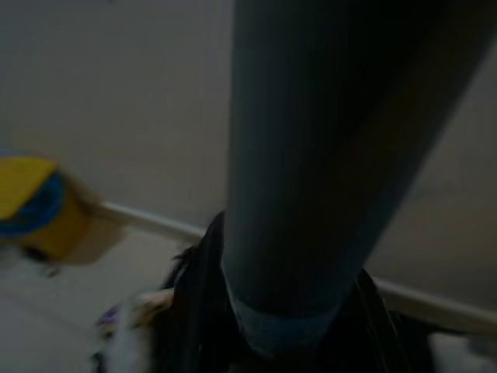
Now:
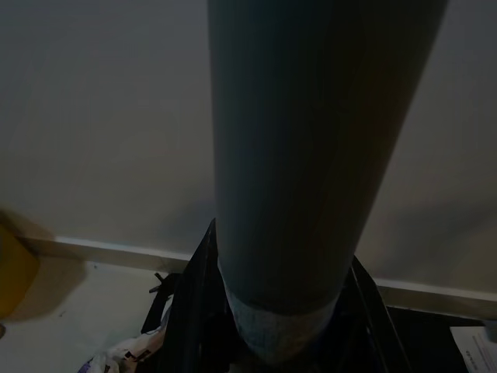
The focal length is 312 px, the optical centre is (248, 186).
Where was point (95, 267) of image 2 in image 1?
[132, 232]
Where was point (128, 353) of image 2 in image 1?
[146, 304]
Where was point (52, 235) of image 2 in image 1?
[100, 200]
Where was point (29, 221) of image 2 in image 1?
[85, 187]
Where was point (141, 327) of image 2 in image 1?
[160, 285]
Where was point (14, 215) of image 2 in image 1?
[74, 180]
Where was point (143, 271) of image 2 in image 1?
[169, 241]
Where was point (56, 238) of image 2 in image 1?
[103, 203]
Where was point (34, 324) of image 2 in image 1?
[80, 269]
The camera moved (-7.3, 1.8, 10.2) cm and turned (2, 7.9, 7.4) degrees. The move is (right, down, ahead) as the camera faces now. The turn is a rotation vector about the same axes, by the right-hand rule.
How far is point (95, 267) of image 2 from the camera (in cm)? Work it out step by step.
Match in image 1: (132, 232)
Lens distortion: small
With the camera's turn undone = (132, 232) rotated by (-2, -7.9, -7.4) degrees = (87, 265)
Parallax in x = 87 - 95 = -8 px, too small to triangulate
Depth by eye ≈ 85.8 cm
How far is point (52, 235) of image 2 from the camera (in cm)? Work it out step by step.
Match in image 1: (100, 200)
Lens distortion: small
With the camera's turn undone = (100, 200) rotated by (-2, -7.9, -7.4) degrees = (47, 236)
Parallax in x = 47 - 52 = -5 px, too small to triangulate
Depth by eye ≈ 81.5 cm
